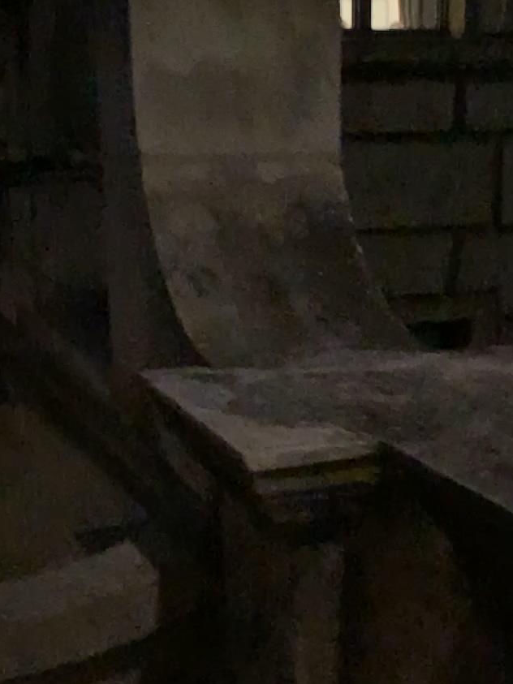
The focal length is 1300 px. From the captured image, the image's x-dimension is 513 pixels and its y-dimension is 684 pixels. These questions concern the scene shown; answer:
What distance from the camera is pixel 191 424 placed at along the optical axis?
179 cm

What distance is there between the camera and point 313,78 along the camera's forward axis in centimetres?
249

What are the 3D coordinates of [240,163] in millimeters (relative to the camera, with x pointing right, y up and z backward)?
(-28, 328, -2441)

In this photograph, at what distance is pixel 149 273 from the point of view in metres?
2.50

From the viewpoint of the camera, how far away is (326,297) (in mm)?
2323

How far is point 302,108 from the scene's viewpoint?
248 centimetres

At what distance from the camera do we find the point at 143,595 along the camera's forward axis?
185 centimetres

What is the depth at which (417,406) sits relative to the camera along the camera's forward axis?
1.71 meters

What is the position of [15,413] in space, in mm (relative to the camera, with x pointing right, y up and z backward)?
(-745, -220, -4027)

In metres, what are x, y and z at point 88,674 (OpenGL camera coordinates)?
(-0.24, -0.48, -1.84)

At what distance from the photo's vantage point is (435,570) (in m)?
1.71

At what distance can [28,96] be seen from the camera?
3595 mm
